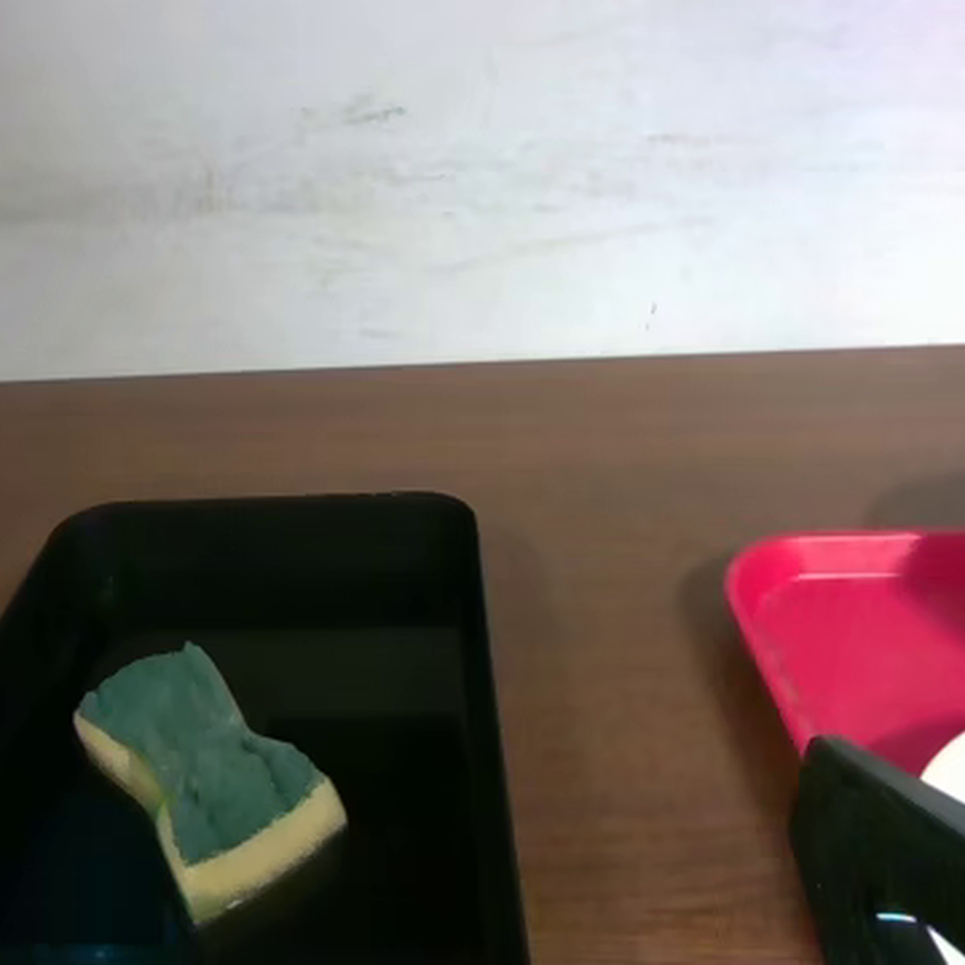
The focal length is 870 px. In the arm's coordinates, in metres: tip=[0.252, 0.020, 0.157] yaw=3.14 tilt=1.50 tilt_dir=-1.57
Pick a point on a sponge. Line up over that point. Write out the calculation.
Sponge: at (205, 781)
Spot straight below the gripper: below the image
Error right in the image: about -0.060 m
Error up in the image: about 0.125 m
Image right, in the arm's axes = (cos(yaw), sin(yaw)) = (cos(3.14), sin(3.14)) = (-1.000, 0.002)
Image up, in the arm's axes = (-sin(yaw), cos(yaw)) = (-0.002, -1.000)
Move = error right * image right + error up * image up = -0.060 * (-1.000, 0.002) + 0.125 * (-0.002, -1.000) = (0.060, -0.125) m
New position = tip + move = (0.252, 0.020) + (0.060, -0.125) = (0.312, -0.105) m
Distance to move = sqrt(0.060^2 + (-0.125)^2) = 0.139 m
Lined up to begin with (within 0.02 m)? 0.139 >= 0.02, so no
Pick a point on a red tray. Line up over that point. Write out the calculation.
Red tray: at (853, 631)
Spot straight below the gripper: below the image
Error right in the image: about 0.189 m
Error up in the image: about 0.213 m
Image right, in the arm's axes = (cos(yaw), sin(yaw)) = (cos(3.14), sin(3.14)) = (-1.000, 0.002)
Image up, in the arm's axes = (-sin(yaw), cos(yaw)) = (-0.002, -1.000)
Move = error right * image right + error up * image up = 0.189 * (-1.000, 0.002) + 0.213 * (-0.002, -1.000) = (-0.189, -0.213) m
New position = tip + move = (0.252, 0.020) + (-0.189, -0.213) = (0.063, -0.193) m
Distance to move = sqrt((-0.189)^2 + (-0.213)^2) = 0.285 m
Lined up to begin with (within 0.02 m)? 0.285 >= 0.02, so no
